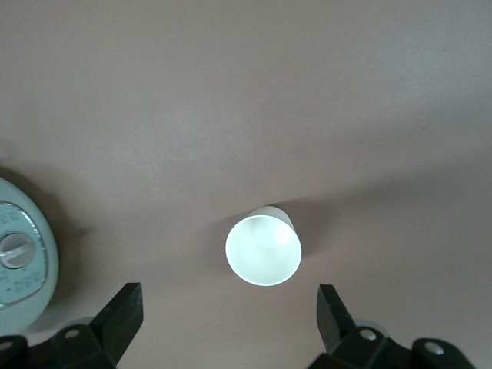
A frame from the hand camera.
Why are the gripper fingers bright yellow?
They aren't yellow; the gripper fingers are black.
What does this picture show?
A white cup sits on a plain greyish surface between two black gripper fingers, with part of a pale rounded device with a dial at the left edge.
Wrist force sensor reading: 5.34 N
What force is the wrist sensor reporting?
5.34 N
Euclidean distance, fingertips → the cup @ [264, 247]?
8.9 inches
